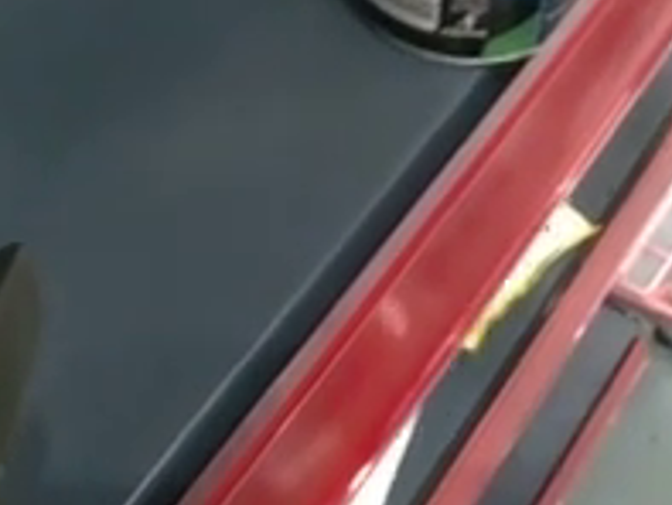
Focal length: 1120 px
Camera distance of the spot at pixel (567, 503), in centimeters? -> 122.3
What is the distance between the camera and the spot at pixel (223, 281), in centimeters? -> 26.4
I'd like to know which is nearer the camera: the spot at pixel (591, 356) or the spot at pixel (42, 220). -> spot at pixel (42, 220)
Under 20 cm from the camera, the spot at pixel (472, 83)? -> no
Range to the spot at pixel (312, 438), in centimeters? -> 25.6
Report the depth value at the spot at pixel (247, 424). I need it in centimeters. -> 24.2
